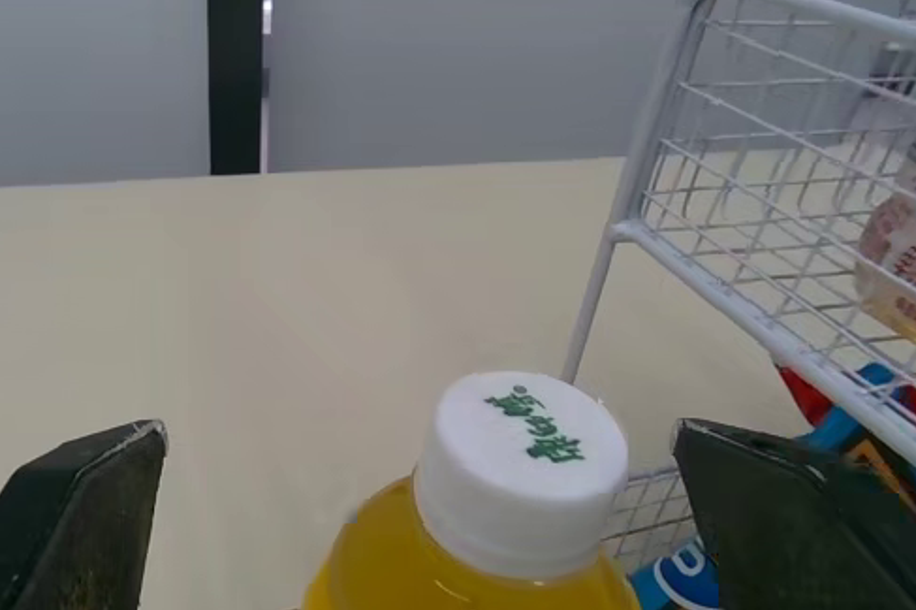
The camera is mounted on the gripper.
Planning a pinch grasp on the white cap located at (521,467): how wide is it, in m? about 0.026 m
